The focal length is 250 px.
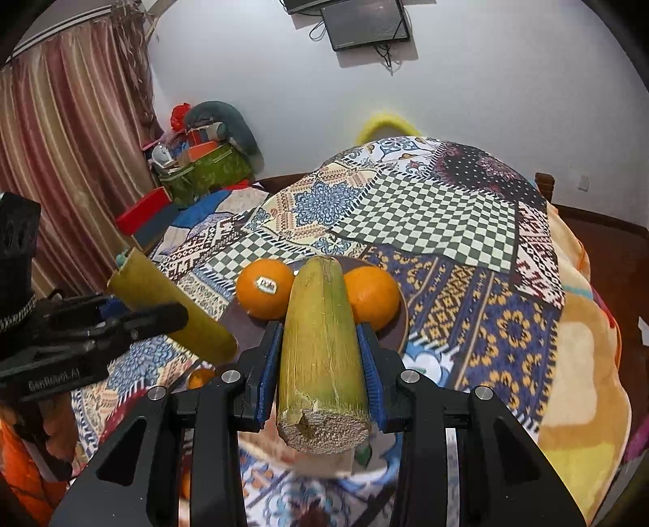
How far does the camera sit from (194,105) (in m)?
1.44

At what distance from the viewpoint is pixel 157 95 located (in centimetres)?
139.8

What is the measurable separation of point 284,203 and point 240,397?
42.9 cm

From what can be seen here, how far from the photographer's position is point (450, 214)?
333mm

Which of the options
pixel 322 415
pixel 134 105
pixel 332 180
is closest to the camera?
pixel 322 415

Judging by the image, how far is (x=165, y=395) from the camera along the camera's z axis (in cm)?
6.3

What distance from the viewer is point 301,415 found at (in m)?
0.07

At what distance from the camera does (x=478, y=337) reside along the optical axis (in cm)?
17.9

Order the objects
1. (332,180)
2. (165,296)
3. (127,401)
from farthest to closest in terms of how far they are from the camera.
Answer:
(332,180), (127,401), (165,296)

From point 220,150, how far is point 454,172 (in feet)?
4.84

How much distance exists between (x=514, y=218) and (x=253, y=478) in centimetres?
44.9

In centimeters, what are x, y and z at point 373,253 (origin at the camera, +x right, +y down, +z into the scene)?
(7.2, -2.0, 31.8)

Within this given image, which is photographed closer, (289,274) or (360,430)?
(360,430)

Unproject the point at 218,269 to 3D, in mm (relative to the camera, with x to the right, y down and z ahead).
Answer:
(-148, 1, 354)

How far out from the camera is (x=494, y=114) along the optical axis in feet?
2.74

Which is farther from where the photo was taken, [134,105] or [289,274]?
[134,105]

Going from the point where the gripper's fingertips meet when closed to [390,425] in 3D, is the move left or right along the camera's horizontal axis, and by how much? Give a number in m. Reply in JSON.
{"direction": "right", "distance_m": 0.021}

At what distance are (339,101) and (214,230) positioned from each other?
114.1 cm

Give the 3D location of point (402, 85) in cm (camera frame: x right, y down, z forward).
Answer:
(42.5, -91.9, 95.9)

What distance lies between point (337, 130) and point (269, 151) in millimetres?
509

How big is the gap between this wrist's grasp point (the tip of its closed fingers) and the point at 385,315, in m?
0.09

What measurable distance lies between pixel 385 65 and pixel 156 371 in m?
1.42

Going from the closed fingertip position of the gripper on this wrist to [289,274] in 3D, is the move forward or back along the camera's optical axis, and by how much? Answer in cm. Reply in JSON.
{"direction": "forward", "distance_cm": 12.0}

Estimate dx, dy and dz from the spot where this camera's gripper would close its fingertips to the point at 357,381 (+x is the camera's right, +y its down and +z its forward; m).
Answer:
(0.013, 0.003, -0.048)

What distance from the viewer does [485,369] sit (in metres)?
0.16

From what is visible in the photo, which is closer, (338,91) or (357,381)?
(357,381)

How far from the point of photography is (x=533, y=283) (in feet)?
0.65
